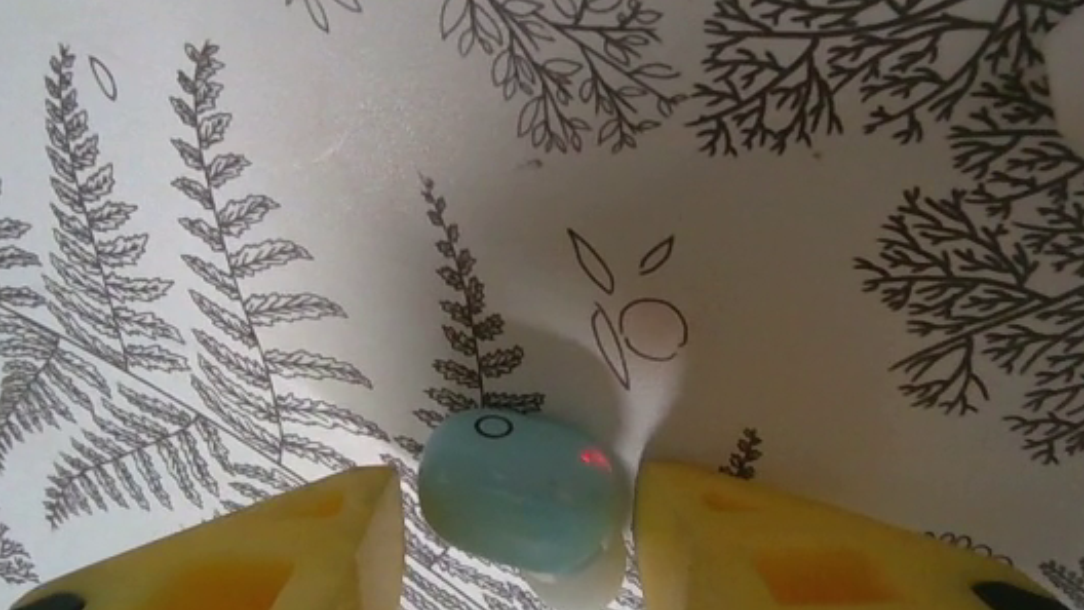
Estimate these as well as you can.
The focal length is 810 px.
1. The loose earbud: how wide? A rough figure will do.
16 mm
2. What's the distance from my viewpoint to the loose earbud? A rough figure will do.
83 mm
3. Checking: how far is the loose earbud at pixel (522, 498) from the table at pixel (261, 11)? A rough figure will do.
57 mm
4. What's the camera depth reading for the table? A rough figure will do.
83 mm
